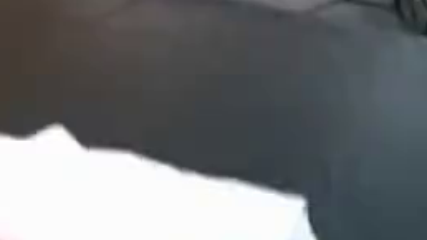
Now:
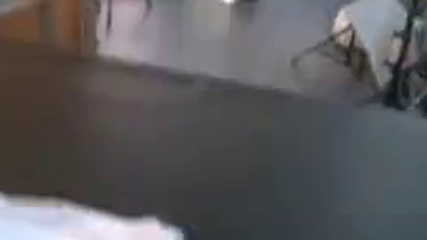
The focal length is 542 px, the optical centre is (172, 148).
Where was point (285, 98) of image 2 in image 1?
[213, 2]
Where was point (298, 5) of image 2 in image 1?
out of view
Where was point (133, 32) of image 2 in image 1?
out of view
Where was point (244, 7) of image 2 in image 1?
out of view
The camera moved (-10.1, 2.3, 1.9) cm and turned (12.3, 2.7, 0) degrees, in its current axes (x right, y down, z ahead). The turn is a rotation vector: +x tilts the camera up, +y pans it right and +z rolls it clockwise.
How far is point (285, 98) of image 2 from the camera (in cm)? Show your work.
In image 1: (213, 2)
Lens distortion: small
Corrected for the turn = (213, 2) rotated by (-12.3, -2.7, 0) degrees = (186, 122)
Disparity in x = 186 - 285 = -99 px
Pixels from centre = 186 - 172 = 14 px
Depth = (focal length × move right - pixels from centre × move ahead) / disparity = (542 × (-10.1) - 14 × 1.9) / (-99) = (-5474.2 - 26.6) / (-99) = -5500.8 / (-99) = 55.6 cm
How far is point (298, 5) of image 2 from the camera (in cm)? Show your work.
In image 1: out of view, so can't triangulate
Estimated depth ≈ 510.3 cm
